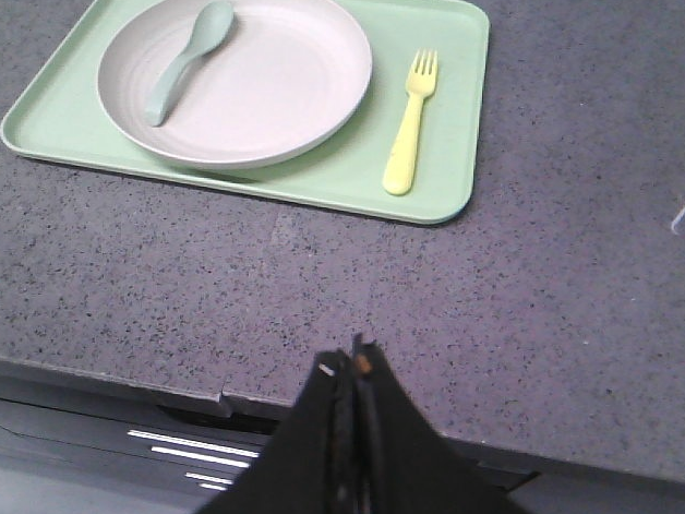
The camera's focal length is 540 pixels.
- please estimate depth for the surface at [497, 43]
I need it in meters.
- Estimated at 0.495 meters.
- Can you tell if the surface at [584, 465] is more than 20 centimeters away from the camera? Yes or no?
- yes
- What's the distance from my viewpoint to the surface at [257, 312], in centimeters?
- Maybe 35.6 centimeters.
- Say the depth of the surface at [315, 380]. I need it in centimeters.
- Somewhere near 9.8 centimeters.
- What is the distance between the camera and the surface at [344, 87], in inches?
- 17.6 inches or so.
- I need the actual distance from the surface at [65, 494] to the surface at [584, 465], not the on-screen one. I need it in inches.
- Estimated: 44.2 inches.
